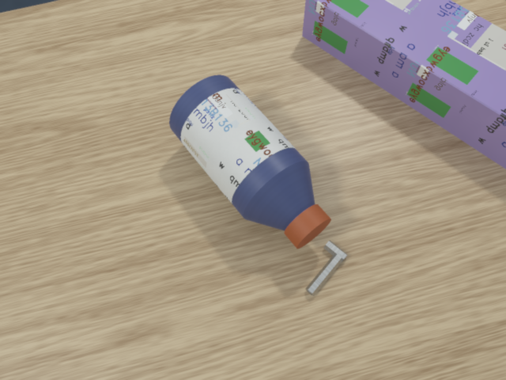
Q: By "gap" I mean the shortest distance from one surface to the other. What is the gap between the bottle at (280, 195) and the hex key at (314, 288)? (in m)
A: 0.01 meters
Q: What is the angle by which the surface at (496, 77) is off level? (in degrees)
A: 0°
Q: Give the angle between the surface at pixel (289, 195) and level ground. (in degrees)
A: 33°
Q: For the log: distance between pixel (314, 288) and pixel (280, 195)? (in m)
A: 0.07 meters
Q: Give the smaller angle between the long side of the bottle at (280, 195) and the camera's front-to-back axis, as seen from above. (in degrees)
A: 33°
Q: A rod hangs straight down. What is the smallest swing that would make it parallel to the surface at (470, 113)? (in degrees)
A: 0°
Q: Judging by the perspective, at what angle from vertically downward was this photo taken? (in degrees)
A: 22°
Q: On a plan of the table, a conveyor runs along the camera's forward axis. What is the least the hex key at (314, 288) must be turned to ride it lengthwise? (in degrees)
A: 46°
